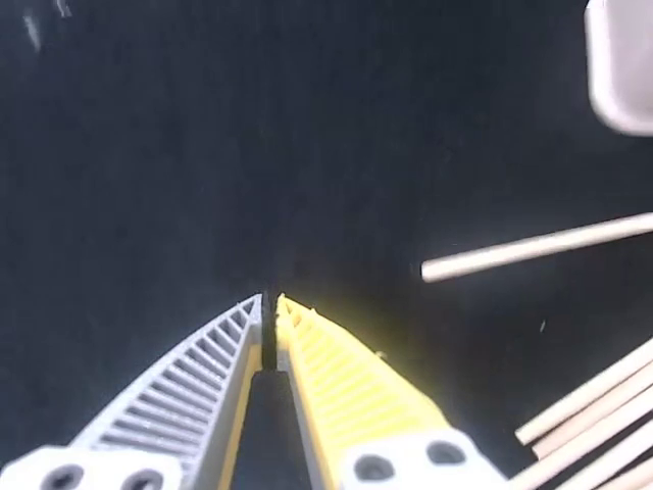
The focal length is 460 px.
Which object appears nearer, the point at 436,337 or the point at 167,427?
the point at 167,427

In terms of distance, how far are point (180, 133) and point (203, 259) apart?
0.203ft

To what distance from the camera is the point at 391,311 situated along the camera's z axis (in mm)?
182

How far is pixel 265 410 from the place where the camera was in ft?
0.575

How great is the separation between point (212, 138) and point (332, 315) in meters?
0.097

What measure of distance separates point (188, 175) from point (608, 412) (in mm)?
189

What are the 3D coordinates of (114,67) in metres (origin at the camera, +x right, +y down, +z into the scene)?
(-0.098, -0.084, 0.229)

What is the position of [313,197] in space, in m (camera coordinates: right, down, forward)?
(-0.001, -0.018, 0.198)

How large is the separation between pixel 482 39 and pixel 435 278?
0.114m

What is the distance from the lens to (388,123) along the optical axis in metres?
0.205

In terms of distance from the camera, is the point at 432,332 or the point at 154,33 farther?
the point at 154,33

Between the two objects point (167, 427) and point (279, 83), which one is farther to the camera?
point (279, 83)

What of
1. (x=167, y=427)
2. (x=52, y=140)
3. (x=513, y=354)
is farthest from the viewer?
(x=52, y=140)

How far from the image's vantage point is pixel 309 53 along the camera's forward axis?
0.722ft

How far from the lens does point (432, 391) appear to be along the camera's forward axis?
0.172 meters

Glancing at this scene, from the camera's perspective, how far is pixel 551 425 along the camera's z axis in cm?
16.6

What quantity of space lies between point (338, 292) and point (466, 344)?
5.2cm

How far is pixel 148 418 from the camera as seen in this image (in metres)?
0.086

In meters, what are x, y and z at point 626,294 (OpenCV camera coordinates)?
(0.117, 0.021, 0.175)

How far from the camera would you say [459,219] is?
189 millimetres

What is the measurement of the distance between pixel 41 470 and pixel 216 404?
3.1 centimetres

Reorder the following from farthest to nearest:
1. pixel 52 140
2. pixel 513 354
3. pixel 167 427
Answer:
pixel 52 140, pixel 513 354, pixel 167 427

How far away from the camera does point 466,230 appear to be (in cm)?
18.8
